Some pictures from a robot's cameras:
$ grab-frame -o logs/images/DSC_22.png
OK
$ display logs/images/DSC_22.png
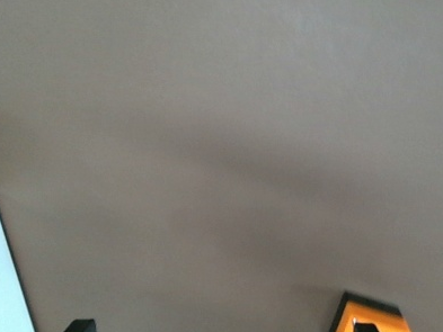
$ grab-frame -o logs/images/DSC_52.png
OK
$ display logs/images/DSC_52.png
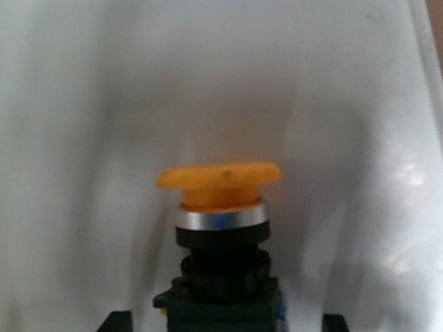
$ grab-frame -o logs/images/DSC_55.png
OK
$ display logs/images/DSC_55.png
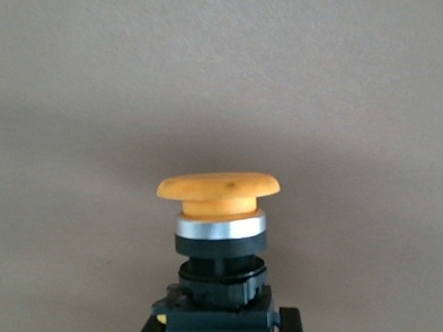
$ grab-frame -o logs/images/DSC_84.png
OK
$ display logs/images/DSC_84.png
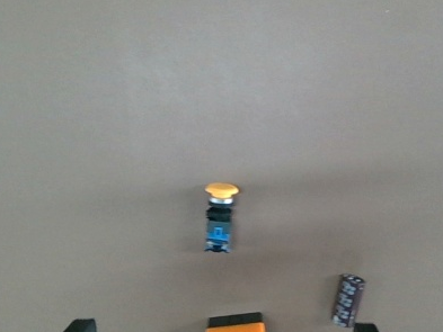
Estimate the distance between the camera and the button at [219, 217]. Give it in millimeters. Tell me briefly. Looks like 530 millimeters.
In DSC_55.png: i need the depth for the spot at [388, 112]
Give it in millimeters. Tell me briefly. It's about 234 millimeters away.
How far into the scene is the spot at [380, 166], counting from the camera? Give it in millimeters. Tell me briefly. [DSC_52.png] 145 millimeters or so.
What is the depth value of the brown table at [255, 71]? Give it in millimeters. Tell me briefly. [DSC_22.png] 487 millimeters from the camera.
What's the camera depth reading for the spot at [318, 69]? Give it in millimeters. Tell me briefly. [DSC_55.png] The depth is 232 millimeters.
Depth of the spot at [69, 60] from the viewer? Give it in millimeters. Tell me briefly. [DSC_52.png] 170 millimeters.
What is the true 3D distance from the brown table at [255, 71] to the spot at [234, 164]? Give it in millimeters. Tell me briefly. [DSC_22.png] I'd say 109 millimeters.
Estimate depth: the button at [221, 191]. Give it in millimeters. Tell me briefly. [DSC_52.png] It's 131 millimeters away.
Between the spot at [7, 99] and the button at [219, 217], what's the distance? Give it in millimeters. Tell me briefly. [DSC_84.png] Somewhere around 295 millimeters.
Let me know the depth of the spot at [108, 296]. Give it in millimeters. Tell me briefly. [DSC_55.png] That's 262 millimeters.
